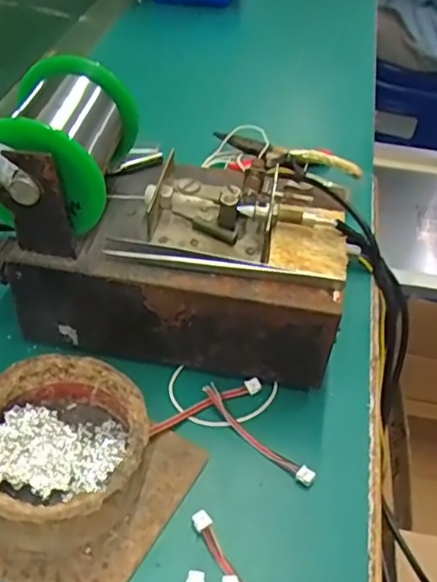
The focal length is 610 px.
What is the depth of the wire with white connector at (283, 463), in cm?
32.6
